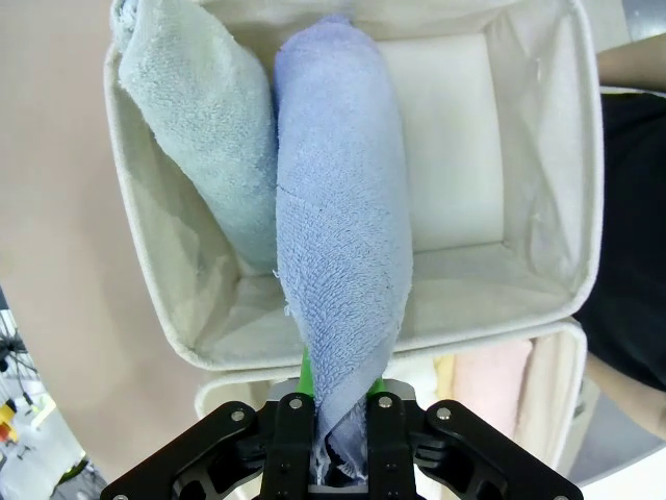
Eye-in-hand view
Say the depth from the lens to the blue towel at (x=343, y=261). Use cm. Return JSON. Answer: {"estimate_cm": 12.7}
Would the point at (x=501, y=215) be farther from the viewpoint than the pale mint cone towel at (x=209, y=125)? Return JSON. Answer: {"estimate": true}
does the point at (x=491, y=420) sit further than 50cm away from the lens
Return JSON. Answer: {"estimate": false}
